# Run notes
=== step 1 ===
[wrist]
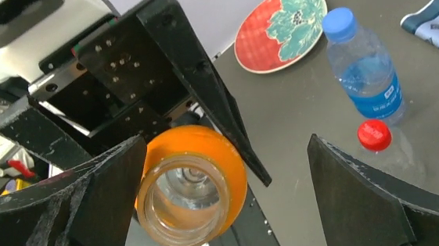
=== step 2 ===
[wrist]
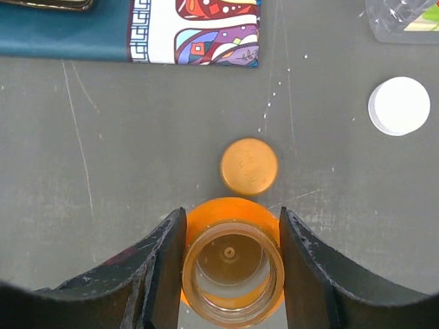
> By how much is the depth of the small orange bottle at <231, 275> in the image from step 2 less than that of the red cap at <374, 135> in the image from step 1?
5.7 inches
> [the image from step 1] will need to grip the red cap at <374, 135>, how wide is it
1.2 inches
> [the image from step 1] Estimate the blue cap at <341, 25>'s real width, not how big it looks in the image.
1.3 inches
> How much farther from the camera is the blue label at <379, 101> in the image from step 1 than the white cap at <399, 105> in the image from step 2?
5.7 inches
